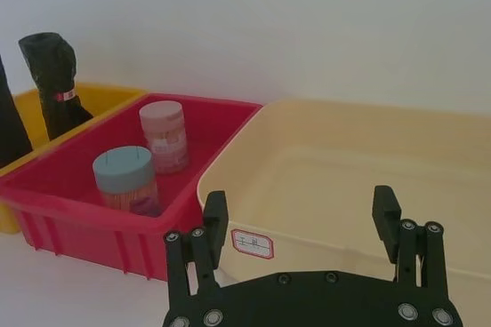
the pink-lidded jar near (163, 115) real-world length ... 8.8 centimetres
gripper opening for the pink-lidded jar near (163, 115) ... 4.5 centimetres
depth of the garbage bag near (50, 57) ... 40.6 centimetres
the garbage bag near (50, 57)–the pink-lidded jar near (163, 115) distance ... 15.2 centimetres
